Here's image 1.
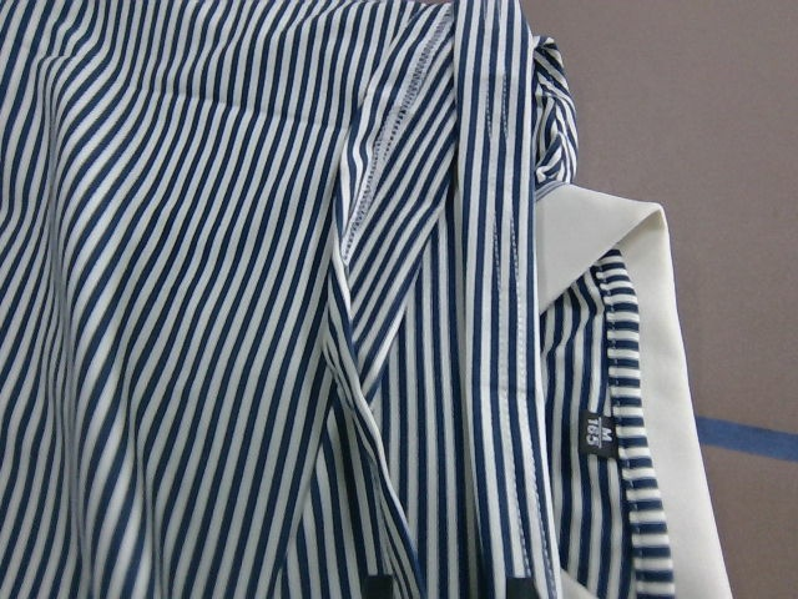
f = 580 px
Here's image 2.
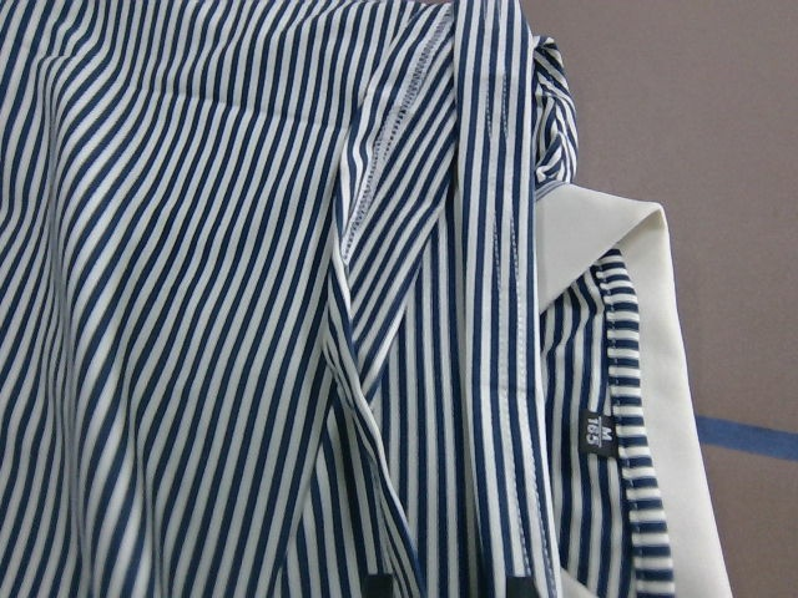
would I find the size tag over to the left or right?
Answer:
right
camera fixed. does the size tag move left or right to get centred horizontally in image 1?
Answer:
left
